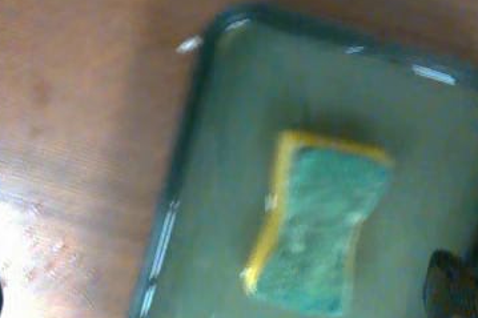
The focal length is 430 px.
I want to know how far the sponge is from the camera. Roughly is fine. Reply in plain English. I'd estimate 9 inches.
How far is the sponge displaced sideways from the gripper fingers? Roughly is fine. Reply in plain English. Maybe 2 inches to the right.
